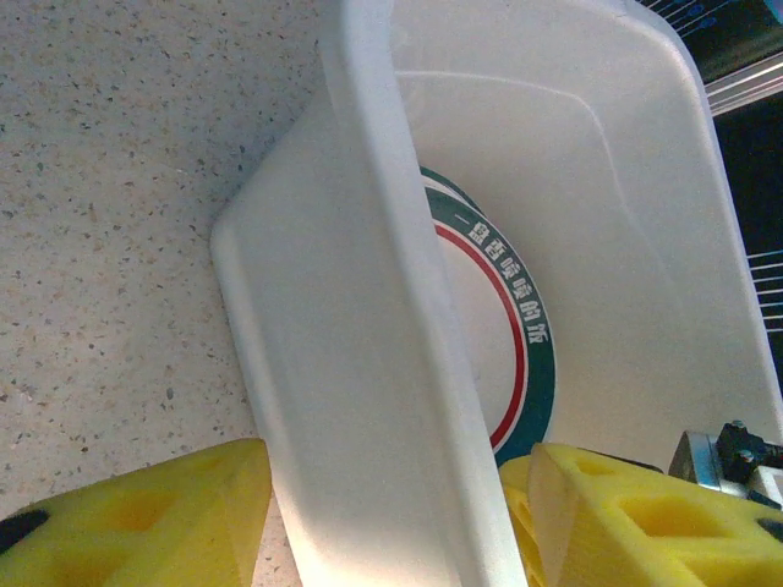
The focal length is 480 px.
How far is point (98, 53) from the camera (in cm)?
23.5
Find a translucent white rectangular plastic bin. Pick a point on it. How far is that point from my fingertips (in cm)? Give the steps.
Where the fingertips would meet: at (397, 467), depth ≈ 9.3 cm
Translucent white rectangular plastic bin: at (560, 109), depth ≈ 25.9 cm
Ahead = object depth - fingertip depth = 25.9 - 9.3 = 16.6 cm
Right of the fingertips ≈ 9.1 cm
Down from the fingertips ≈ -13.5 cm
Distance = √(ahead² + right² + down²) = √(16.6² + 9.1² + (-13.5)²) = 23.3 cm
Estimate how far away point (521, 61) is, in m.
0.204
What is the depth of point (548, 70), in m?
0.221
